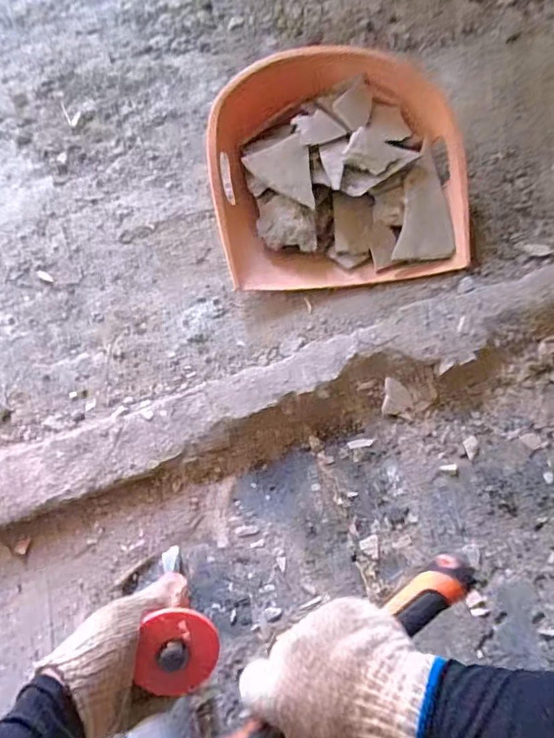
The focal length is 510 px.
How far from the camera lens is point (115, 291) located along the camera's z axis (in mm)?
813

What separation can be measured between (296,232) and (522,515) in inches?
19.12

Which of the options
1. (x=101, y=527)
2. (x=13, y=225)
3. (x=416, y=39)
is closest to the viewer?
(x=101, y=527)

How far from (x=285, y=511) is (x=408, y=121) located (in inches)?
25.34

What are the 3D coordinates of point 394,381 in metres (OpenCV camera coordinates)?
(0.150, 0.016, 0.652)

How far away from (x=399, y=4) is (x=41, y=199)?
35.93 inches

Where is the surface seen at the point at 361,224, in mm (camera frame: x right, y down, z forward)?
(132, -225, 792)

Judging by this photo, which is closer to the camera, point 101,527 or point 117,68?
point 101,527

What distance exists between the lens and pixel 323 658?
332 millimetres

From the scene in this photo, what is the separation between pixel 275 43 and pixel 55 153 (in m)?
0.575

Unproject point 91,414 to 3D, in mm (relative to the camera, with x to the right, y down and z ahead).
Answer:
(-250, 62, 687)

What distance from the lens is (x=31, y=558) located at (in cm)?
58.5

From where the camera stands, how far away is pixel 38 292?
82.0 cm

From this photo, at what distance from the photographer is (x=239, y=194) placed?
2.662 feet

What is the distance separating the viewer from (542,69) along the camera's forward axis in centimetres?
100.9

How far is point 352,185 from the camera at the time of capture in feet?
2.548

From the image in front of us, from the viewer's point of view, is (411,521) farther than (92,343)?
No

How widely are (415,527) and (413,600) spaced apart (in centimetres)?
19.0

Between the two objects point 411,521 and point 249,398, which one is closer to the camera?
point 411,521

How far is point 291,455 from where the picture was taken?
2.065 feet

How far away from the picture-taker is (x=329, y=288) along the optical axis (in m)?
0.766

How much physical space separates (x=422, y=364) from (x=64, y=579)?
0.494 metres

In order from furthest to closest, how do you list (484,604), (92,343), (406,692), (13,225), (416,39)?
(416,39) → (13,225) → (92,343) → (484,604) → (406,692)
